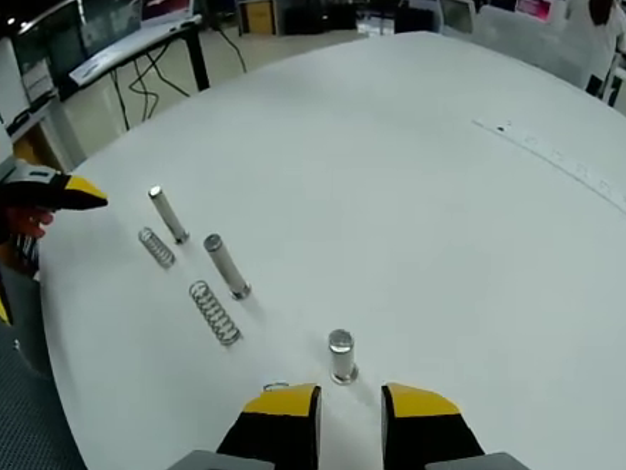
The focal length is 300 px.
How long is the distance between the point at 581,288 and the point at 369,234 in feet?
0.65

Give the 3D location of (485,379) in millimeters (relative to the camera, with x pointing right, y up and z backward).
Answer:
(108, -90, -151)

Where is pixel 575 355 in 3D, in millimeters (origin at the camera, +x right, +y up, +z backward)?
(191, -85, -145)

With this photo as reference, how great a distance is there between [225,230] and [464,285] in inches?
8.06

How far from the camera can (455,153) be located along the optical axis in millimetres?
318

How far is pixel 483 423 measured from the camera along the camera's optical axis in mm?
133

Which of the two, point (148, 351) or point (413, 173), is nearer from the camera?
point (148, 351)

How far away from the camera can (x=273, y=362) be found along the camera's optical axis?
0.587 ft

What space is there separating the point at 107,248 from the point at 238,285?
0.597 ft

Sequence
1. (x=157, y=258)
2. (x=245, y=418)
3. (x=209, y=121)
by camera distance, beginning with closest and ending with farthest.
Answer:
(x=245, y=418)
(x=157, y=258)
(x=209, y=121)

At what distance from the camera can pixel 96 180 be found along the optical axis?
1.229 ft

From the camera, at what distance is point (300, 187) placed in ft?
0.96

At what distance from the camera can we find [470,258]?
8.50 inches

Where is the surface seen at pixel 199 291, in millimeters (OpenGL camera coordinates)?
(-89, -42, -222)

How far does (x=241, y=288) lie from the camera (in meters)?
0.21

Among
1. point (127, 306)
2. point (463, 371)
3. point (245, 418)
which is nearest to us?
point (245, 418)

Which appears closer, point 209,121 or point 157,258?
point 157,258

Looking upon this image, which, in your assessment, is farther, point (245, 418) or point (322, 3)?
point (322, 3)

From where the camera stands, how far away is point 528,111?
0.41 metres

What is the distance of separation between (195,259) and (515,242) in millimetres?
279

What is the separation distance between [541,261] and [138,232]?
38.5 cm

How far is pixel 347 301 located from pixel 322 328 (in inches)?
1.05

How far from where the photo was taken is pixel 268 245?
24.5 cm
